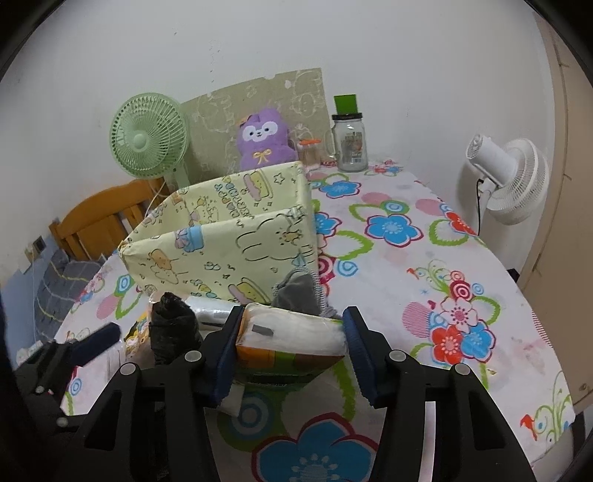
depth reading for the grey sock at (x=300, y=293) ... 16 cm
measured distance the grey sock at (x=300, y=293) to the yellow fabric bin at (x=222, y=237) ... 7 cm
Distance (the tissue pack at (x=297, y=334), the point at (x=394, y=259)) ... 19 cm
